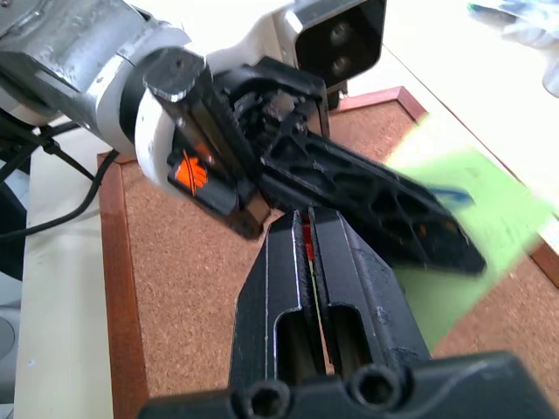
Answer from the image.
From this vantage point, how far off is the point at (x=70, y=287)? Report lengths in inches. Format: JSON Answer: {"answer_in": 8.8}
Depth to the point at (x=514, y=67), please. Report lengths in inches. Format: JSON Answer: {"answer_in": 15.3}
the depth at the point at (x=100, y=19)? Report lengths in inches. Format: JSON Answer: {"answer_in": 5.2}
